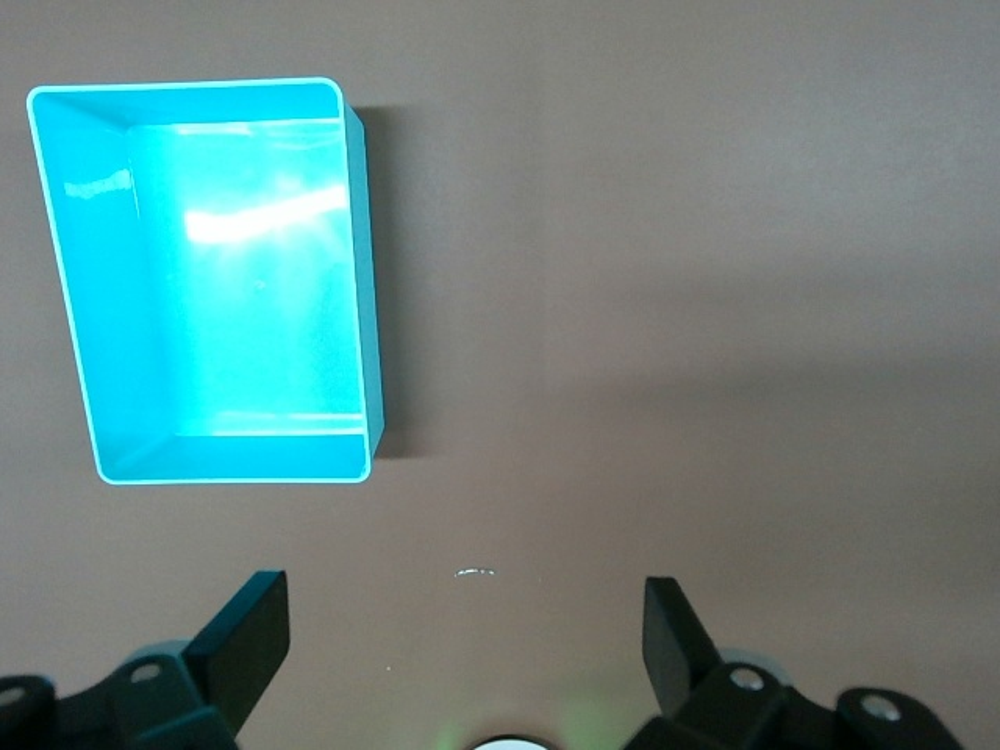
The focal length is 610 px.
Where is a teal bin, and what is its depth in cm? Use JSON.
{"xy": [207, 203], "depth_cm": 56.5}
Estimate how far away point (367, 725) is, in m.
0.704
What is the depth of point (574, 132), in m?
0.544
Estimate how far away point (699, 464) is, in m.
0.617
